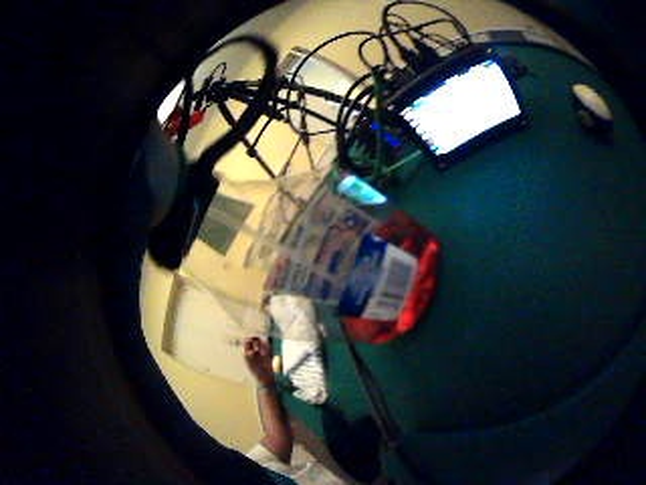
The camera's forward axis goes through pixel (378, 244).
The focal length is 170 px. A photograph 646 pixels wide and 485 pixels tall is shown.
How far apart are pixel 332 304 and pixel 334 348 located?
0.642 ft

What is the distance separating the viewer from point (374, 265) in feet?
0.29

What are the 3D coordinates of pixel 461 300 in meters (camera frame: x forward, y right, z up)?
(0.113, 0.063, -0.043)

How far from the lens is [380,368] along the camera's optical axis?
140 millimetres

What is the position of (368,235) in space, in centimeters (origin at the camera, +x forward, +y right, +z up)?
(8.8, -0.6, 0.5)

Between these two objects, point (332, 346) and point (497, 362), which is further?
point (332, 346)

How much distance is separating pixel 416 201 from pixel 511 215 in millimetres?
117

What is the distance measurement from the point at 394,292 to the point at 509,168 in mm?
147

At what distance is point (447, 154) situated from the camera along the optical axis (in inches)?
6.14

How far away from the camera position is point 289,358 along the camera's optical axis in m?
0.26

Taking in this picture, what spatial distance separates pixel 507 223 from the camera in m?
0.10

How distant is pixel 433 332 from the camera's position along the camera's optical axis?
0.12 metres

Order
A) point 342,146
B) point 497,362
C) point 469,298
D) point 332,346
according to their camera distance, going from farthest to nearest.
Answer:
1. point 332,346
2. point 342,146
3. point 469,298
4. point 497,362

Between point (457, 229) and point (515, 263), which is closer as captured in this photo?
point (515, 263)

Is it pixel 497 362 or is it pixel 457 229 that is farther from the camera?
pixel 457 229

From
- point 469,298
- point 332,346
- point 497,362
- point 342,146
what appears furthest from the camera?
point 332,346

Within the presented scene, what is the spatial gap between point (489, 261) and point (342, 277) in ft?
0.34

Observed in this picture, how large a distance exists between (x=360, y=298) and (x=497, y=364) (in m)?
0.10

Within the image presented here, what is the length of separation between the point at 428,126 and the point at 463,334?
0.605ft

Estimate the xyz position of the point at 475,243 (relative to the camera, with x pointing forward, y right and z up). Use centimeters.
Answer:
(12.0, 7.8, 0.1)

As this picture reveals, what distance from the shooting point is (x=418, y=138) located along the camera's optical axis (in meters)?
0.14

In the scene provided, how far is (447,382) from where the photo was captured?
0.291 feet

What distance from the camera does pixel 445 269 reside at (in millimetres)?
135
